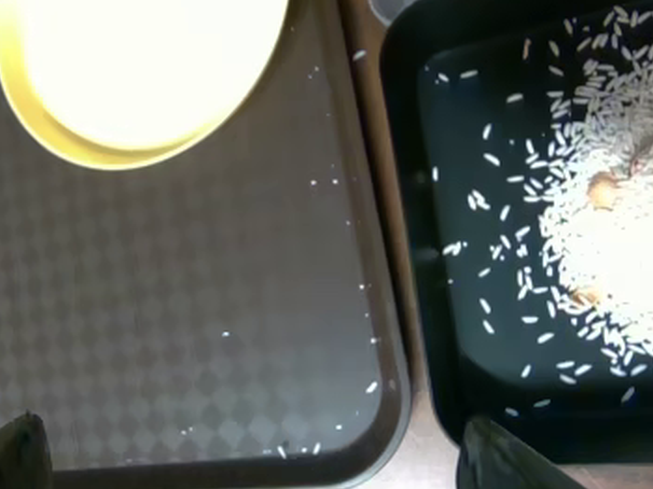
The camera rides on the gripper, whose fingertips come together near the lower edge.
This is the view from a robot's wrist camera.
Q1. distance left right from fingers to the black tray near x=461, y=32?
A1. 0.092 m to the right

Q2. does the brown tray near x=153, y=303 fall within 0.4 m of gripper tips
Write 1 for yes and 0 for no.
A2. 1

Q3. Would the hand remain short of the black tray near x=461, y=32 following a 0.4 m forward move along its axis? Write 1 for yes and 0 for no.
A3. 0

